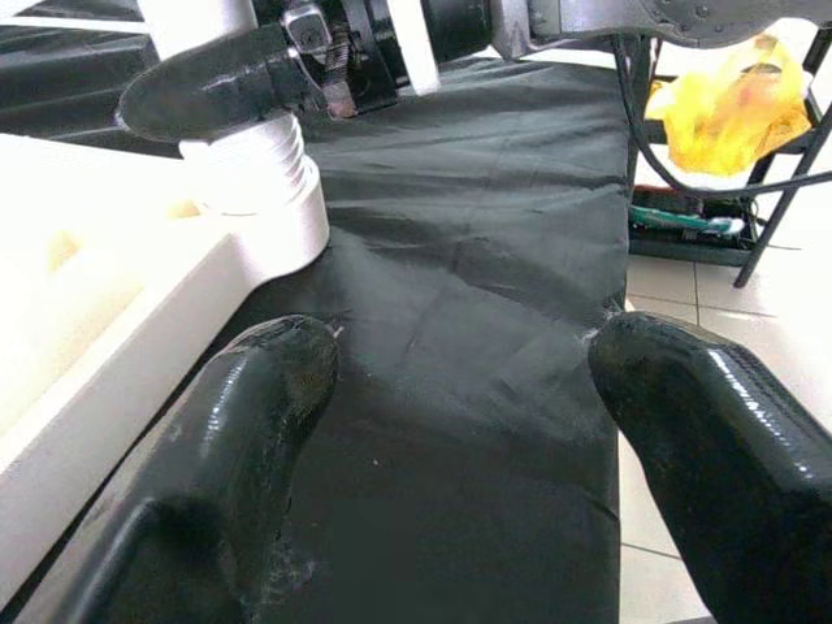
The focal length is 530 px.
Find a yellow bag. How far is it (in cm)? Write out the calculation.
Pixel: (729, 104)
Opposite edges: (710, 62), (756, 162)
Apparent span = sqrt((756 - 710)^2 + (162 - 62)^2) = 110 px
Actual span ≈ 18.0 cm
Depth = focal length * actual span / apparent span = 530 * 18.0 / 110 = 86.7 cm
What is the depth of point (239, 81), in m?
0.19
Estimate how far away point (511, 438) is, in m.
0.19
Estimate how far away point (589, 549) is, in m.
0.16
